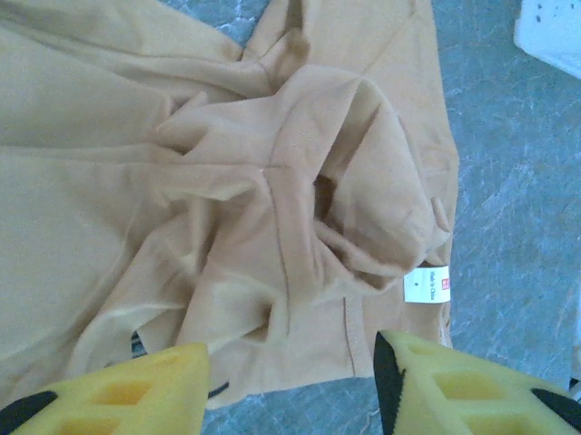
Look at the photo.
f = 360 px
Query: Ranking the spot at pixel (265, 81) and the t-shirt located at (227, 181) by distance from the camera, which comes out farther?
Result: The spot at pixel (265, 81) is the more distant one.
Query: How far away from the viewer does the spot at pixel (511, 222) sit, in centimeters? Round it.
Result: That's 34 cm.
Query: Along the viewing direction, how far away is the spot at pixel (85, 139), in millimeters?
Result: 138 mm from the camera.
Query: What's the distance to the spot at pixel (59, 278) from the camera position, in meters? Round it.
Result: That's 0.14 m.
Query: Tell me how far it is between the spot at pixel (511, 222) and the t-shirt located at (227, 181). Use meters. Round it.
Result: Roughly 0.32 m in a straight line.
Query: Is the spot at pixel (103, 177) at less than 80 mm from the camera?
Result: No
